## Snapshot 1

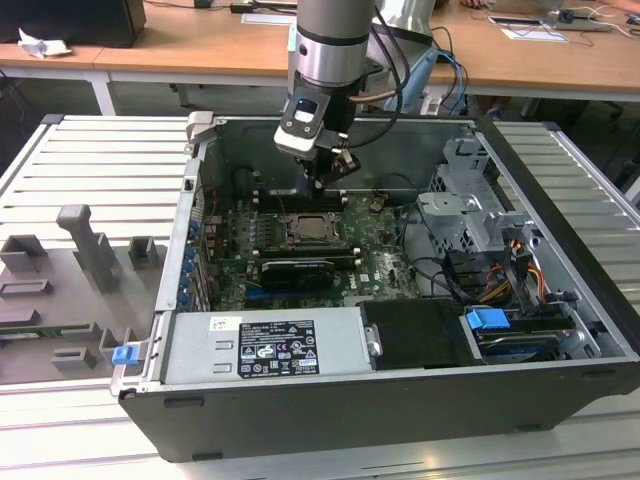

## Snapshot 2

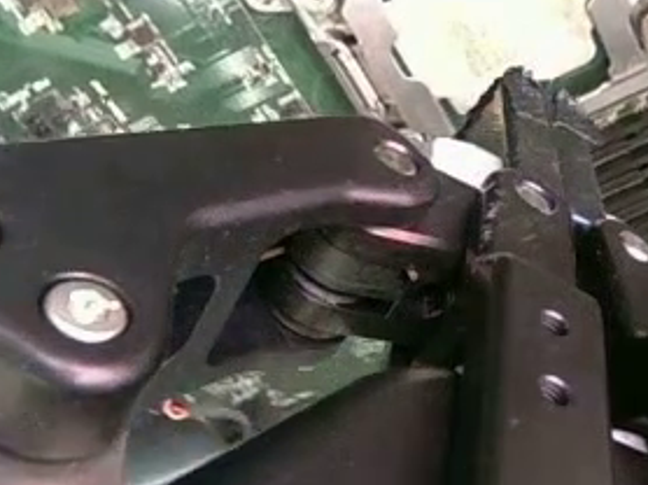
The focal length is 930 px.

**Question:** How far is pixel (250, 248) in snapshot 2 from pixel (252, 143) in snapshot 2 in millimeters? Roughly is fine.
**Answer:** 12mm

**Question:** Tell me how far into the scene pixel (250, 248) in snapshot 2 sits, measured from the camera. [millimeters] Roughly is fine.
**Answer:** 97mm

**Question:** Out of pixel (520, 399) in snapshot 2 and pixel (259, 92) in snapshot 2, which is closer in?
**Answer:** pixel (520, 399) in snapshot 2

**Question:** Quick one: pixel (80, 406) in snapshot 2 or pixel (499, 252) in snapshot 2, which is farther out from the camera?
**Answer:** pixel (499, 252) in snapshot 2

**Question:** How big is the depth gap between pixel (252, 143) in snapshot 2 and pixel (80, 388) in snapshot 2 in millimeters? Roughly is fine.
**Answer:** 33mm

